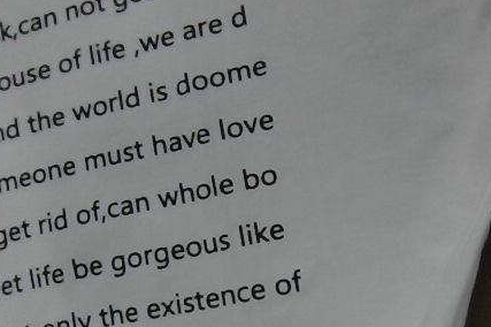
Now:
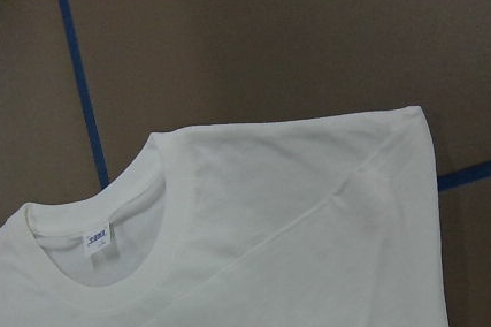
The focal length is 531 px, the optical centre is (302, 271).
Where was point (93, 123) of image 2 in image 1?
out of view
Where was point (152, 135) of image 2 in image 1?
out of view
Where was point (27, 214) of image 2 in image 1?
out of view
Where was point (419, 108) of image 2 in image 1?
out of view
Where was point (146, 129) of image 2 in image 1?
out of view
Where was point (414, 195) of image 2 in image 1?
out of view
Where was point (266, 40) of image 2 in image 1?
out of view
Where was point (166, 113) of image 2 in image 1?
out of view
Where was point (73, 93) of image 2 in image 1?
out of view
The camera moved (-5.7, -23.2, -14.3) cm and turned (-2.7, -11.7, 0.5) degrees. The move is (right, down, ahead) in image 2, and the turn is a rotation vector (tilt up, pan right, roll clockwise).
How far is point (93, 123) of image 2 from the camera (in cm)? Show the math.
Match in image 1: out of view, so can't triangulate
Depth by eye ≈ 45.3 cm
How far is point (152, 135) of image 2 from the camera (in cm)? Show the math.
Match in image 1: out of view, so can't triangulate
Depth by eye ≈ 42.8 cm
